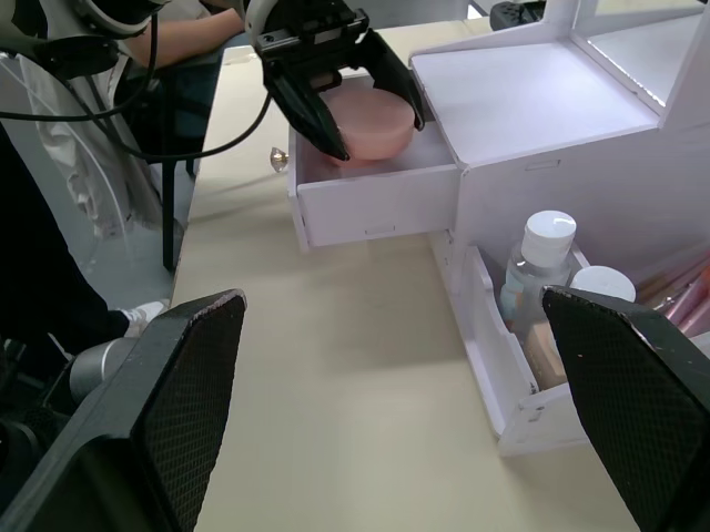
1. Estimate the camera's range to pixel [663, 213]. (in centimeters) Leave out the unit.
27.7
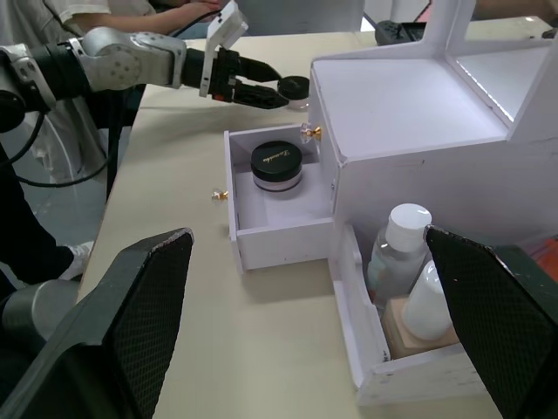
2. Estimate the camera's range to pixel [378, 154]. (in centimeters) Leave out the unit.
22.1
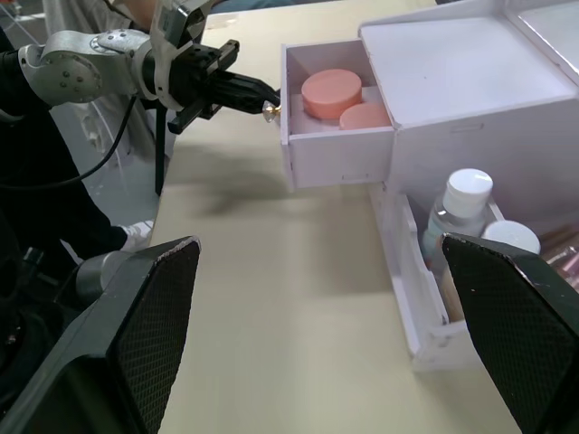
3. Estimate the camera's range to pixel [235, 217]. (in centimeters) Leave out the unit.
34.9
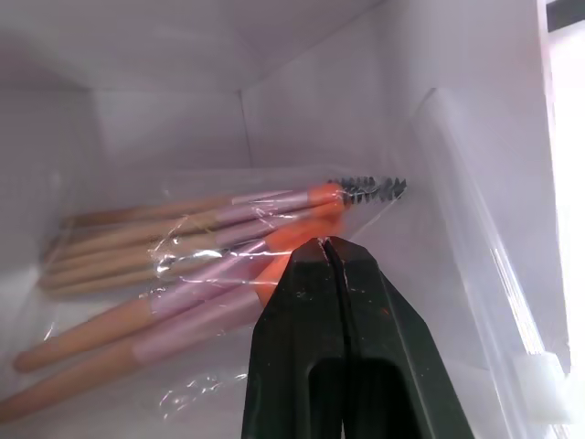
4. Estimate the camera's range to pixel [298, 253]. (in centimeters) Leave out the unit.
8.7
